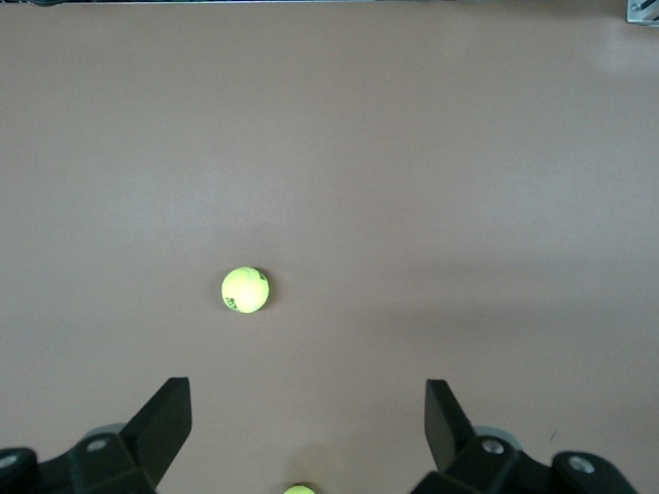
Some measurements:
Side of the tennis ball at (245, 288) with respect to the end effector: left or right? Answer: Looks like left.
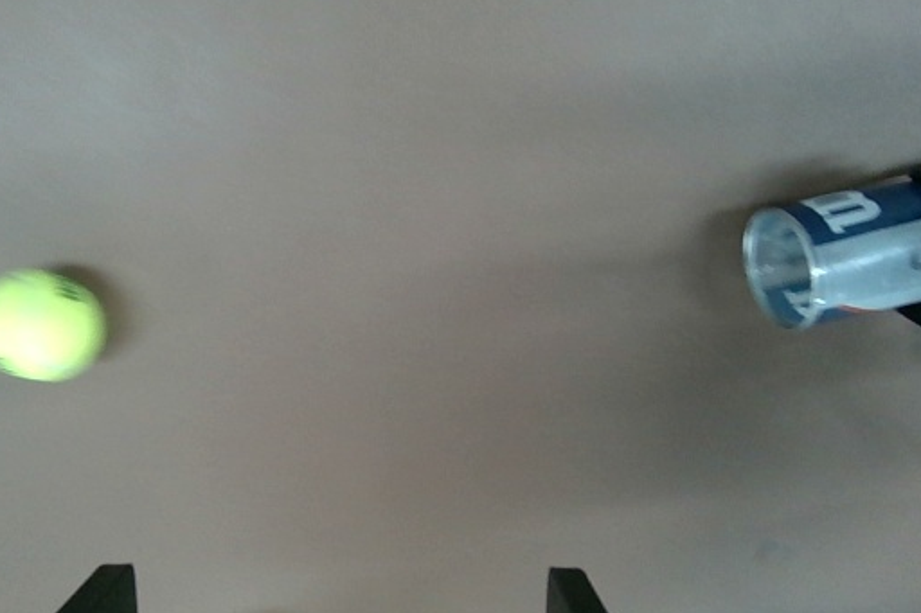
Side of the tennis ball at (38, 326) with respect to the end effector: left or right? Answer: Looks like left.
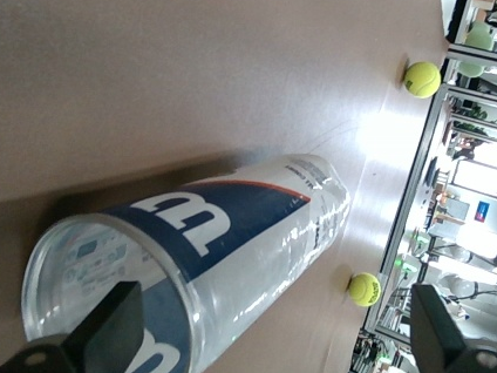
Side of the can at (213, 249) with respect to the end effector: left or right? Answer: Looks like left.
